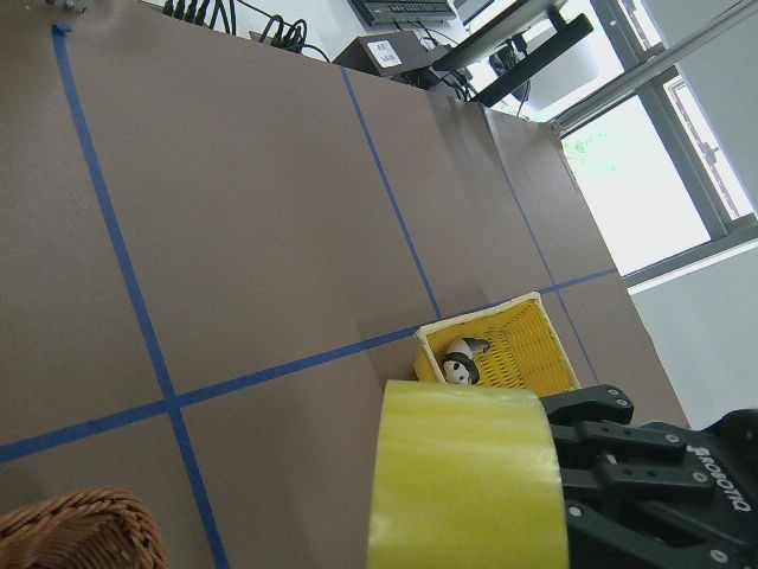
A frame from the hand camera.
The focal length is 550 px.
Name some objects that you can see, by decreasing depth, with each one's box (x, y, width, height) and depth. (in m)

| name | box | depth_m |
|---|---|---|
| yellow plastic basket | [415, 293, 164, 103] | 0.803 |
| panda plush toy | [442, 338, 48, 47] | 0.660 |
| brown wicker basket | [0, 488, 168, 81] | 0.317 |

